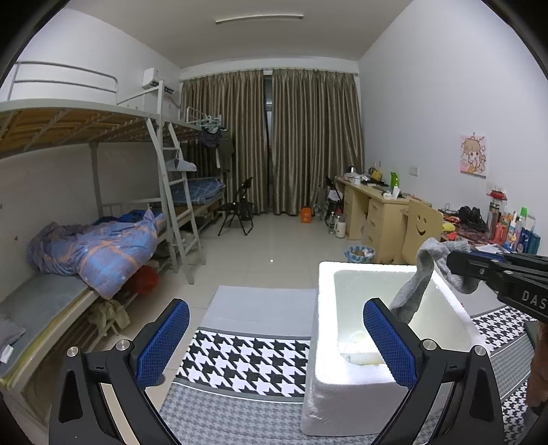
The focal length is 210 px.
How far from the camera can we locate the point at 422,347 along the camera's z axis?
0.06 m

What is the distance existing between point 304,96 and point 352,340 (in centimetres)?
388.1

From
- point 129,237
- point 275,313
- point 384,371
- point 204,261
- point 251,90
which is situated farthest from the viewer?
point 251,90

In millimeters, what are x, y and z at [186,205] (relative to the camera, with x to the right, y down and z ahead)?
(-1155, -419, 2531)

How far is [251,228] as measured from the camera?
3195 mm

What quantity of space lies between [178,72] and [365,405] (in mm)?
4774

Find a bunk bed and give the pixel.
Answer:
(48, 296)

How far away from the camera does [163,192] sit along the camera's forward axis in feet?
5.37

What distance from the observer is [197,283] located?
180.6cm

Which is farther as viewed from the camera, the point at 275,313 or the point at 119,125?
the point at 119,125

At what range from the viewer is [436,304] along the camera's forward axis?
0.650ft

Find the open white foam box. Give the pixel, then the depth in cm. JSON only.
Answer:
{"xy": [352, 308], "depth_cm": 27.2}

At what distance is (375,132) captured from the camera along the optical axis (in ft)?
9.01

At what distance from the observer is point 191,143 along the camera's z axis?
344.1cm

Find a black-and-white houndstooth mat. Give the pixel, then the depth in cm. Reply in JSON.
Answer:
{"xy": [247, 359], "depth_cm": 30.2}

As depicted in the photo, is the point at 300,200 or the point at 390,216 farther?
the point at 300,200

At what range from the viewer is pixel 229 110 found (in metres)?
3.22

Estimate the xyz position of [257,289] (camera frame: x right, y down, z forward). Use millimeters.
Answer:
(-44, 121, 491)

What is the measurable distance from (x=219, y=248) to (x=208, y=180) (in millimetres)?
1523

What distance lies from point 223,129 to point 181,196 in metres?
1.49
